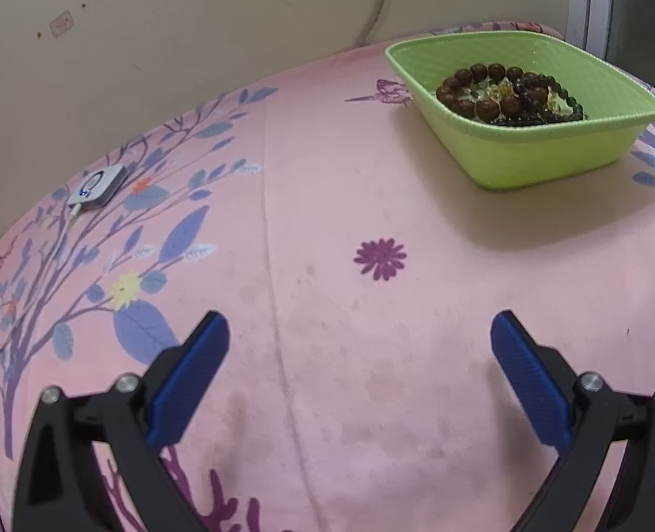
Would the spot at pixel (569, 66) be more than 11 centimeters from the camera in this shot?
yep
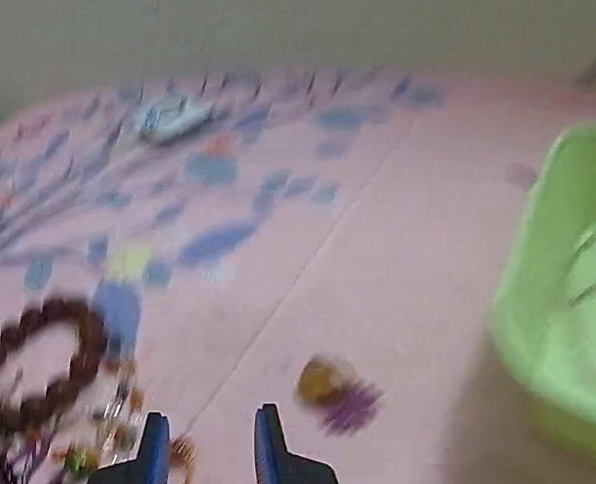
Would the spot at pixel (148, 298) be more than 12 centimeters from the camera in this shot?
yep
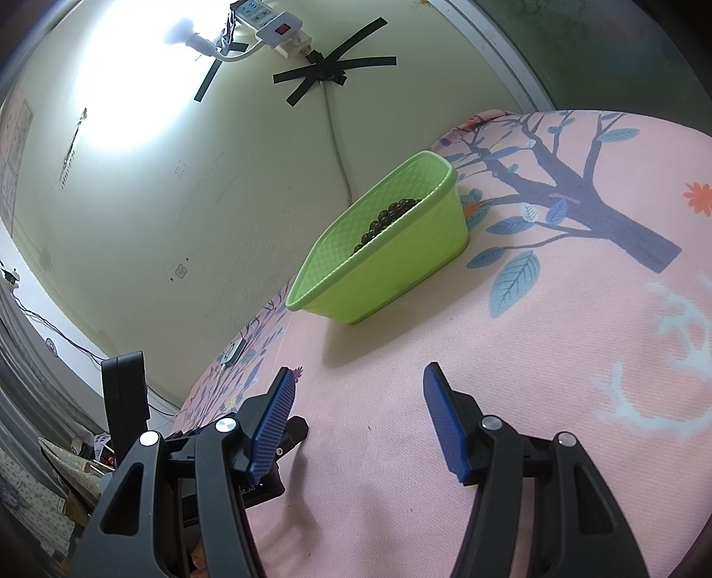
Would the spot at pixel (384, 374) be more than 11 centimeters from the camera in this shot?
yep
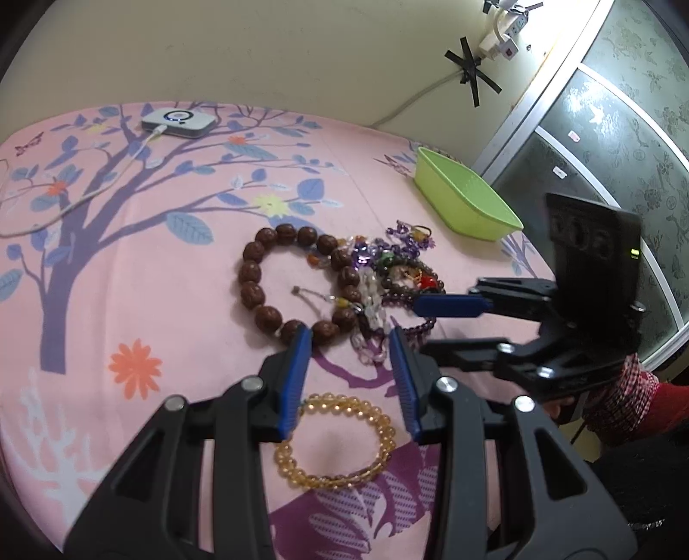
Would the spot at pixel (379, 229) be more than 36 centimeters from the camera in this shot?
nope
